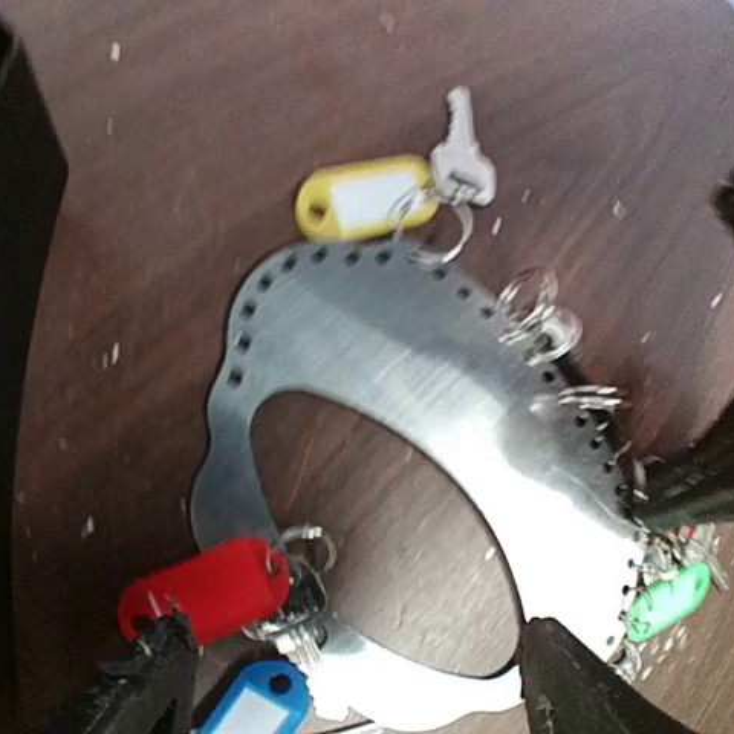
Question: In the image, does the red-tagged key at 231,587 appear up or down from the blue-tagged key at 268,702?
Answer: up

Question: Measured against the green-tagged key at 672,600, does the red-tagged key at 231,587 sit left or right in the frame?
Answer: left

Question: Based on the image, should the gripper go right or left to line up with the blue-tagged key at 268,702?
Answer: left

